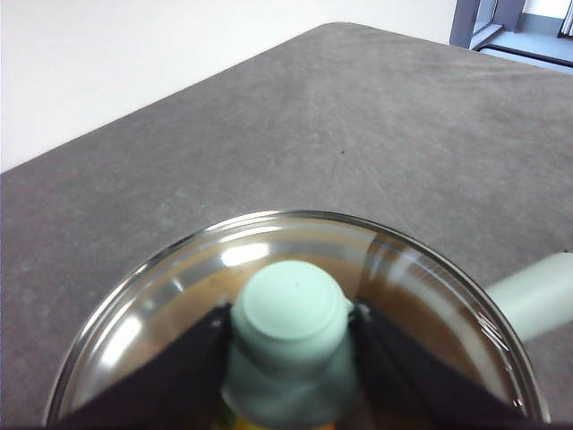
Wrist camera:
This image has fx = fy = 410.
**How much is the distance from the spot at pixel column 303, row 383 to the lid at column 429, row 296 (cm)? Just the number.**
8.3

**Which is the far one, the spot at pixel column 277, row 80 or the lid at column 429, row 296?**
spot at pixel column 277, row 80

**So how far away from us is the spot at pixel column 496, row 254 in this picture (cm)? Just the number.**
36.0

**In this picture, how far from the camera is the spot at pixel column 370, row 264 (cm)? Just the number.**
18.4

**Identify whichever of the spot at pixel column 345, row 267 and the spot at pixel column 303, row 383 lies farther from the camera.**
spot at pixel column 345, row 267

**Tell me the distance from the viewpoint to the spot at pixel column 363, row 108. I need it in cm. Just the number.**
55.3

**How far away from the viewer does the spot at pixel column 135, row 391 sit (cm)? Just the number.**
7.6

